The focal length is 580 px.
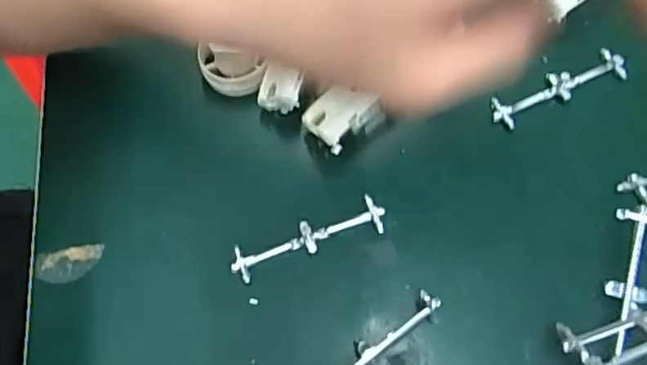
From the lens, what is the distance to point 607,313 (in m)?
0.234

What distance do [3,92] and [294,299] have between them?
0.332 m

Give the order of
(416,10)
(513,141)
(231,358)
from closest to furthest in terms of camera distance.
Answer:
(416,10), (231,358), (513,141)

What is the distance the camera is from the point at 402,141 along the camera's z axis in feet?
0.929

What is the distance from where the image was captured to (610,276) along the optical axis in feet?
0.778

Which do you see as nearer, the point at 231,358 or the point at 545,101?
the point at 231,358

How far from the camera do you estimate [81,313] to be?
0.253 m

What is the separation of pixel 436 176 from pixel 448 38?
108 millimetres

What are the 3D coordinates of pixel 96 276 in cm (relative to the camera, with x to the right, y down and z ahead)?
(-10.3, 4.3, 26.2)

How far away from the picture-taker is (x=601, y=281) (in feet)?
0.779

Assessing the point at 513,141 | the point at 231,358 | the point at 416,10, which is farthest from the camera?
the point at 513,141

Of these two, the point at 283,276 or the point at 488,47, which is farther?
the point at 283,276

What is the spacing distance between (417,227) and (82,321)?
153mm

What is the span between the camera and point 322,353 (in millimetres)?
242

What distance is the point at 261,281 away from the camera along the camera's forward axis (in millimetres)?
255

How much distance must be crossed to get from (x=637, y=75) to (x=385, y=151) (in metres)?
0.131

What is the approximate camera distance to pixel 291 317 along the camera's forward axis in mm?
249

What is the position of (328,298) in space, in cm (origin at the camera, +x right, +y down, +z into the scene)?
(0.2, 5.1, 25.2)

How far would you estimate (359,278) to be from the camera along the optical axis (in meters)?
0.255

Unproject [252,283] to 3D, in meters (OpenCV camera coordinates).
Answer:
(-0.031, 0.045, 0.255)

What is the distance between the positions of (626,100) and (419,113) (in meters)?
0.100

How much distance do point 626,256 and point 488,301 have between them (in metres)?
0.059

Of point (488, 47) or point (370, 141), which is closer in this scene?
point (488, 47)
